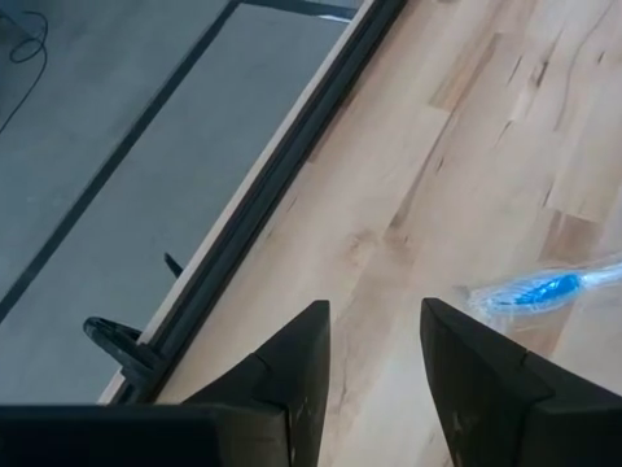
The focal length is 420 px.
Input: Are the gripper fingertips closer than 100 millimeters to the blue brush near (535,293)?
Output: Yes.
